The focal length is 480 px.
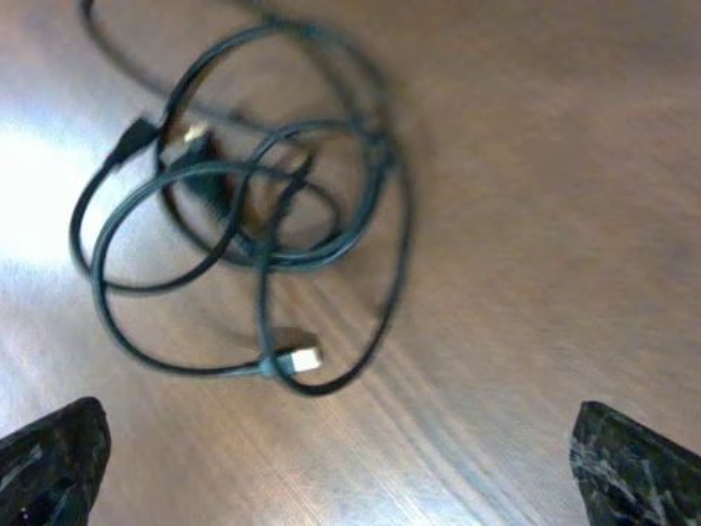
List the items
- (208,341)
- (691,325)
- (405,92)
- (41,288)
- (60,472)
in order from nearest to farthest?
(60,472) → (691,325) → (405,92) → (208,341) → (41,288)

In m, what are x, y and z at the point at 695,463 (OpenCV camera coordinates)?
(0.049, 0.029, 0.068)

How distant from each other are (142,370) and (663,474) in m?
0.291

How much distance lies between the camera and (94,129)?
312mm

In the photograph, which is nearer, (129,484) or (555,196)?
(555,196)

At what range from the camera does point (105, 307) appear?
0.979ft

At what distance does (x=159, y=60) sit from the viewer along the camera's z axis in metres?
0.301

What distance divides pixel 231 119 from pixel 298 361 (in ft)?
0.492

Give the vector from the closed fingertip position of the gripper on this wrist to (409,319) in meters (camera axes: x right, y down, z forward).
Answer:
(0.033, -0.004, 0.161)

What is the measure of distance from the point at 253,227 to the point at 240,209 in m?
0.013

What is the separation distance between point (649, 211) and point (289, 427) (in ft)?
0.716

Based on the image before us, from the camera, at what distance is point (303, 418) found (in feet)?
0.884

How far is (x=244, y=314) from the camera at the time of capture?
280 mm

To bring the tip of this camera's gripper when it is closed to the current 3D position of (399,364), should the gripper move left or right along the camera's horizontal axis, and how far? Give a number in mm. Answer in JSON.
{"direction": "right", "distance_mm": 28}

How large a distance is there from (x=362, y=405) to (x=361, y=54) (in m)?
0.195

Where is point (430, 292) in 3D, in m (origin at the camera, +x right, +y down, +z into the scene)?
(0.042, 0.016, 0.253)

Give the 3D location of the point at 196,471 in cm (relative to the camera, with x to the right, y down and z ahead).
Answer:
(-9.4, 12.6, 28.6)

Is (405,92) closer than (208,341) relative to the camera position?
Yes

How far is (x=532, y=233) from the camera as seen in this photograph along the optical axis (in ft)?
0.792

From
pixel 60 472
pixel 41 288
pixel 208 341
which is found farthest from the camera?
pixel 41 288

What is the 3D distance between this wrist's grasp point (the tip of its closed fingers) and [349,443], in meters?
0.179

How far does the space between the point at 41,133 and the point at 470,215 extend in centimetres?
29.5

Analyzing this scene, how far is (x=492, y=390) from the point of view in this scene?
0.244 m

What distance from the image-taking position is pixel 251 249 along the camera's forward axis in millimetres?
277

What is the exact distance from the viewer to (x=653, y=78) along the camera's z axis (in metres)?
0.229

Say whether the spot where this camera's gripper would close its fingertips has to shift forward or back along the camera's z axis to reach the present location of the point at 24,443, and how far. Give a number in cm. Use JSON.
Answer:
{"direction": "back", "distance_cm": 2.3}
